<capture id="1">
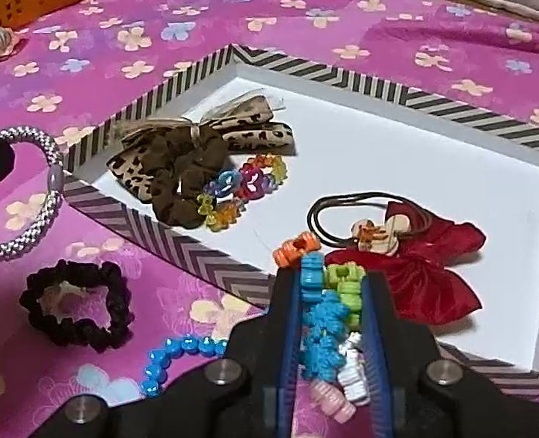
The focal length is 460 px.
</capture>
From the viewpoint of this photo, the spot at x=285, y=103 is 40.8 centimeters away.
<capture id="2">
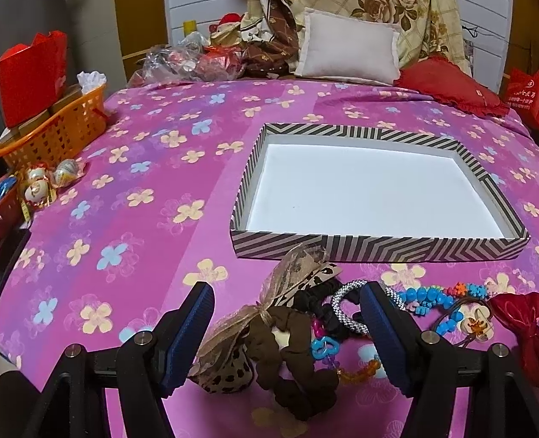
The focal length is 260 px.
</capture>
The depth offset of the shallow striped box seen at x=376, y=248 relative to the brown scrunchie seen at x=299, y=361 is 5.6 centimeters.
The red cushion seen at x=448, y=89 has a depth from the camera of 60.2 centimeters.
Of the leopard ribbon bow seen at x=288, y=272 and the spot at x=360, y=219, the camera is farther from the spot at x=360, y=219.
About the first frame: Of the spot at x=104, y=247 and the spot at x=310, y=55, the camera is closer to the spot at x=104, y=247.
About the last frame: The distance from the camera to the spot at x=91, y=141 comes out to 50.7 centimeters.
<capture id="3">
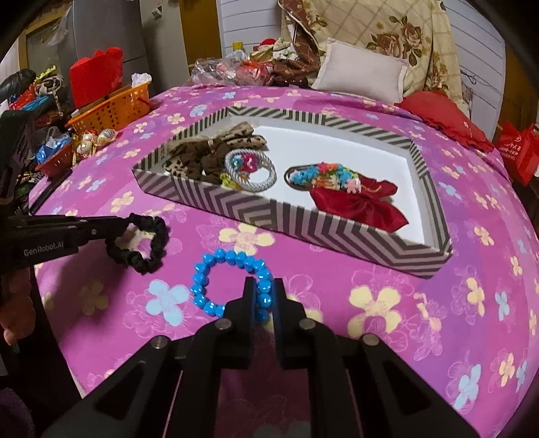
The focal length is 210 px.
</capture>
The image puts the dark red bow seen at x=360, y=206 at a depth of 15.6 centimeters.
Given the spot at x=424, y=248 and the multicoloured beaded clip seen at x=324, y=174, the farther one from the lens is the multicoloured beaded clip seen at x=324, y=174.
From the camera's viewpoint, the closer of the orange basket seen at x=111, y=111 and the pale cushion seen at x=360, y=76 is the orange basket.
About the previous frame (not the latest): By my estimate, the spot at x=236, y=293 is 21.6 centimeters from the camera.
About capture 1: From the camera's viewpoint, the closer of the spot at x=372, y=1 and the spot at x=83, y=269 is the spot at x=83, y=269.
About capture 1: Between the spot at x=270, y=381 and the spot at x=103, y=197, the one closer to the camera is the spot at x=270, y=381.
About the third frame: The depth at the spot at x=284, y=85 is 78.6 centimeters.
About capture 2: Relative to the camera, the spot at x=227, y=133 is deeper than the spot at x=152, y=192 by 11.2 centimeters.
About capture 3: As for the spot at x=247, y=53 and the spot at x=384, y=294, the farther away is the spot at x=247, y=53.
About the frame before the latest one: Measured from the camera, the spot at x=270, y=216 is 27.9 centimeters away.
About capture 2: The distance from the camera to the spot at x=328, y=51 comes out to 82.7 centimeters.
